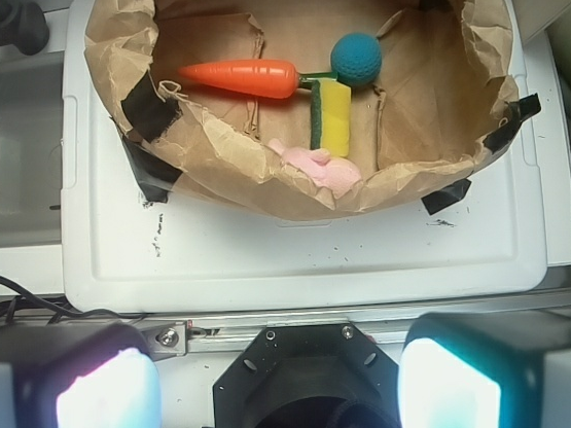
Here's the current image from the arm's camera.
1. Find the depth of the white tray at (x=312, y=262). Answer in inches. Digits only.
11.1
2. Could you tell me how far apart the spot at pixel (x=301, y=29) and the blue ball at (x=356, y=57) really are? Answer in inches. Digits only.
2.7
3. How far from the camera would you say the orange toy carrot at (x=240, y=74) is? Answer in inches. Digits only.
10.5
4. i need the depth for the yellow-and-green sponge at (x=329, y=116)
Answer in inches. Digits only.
10.3
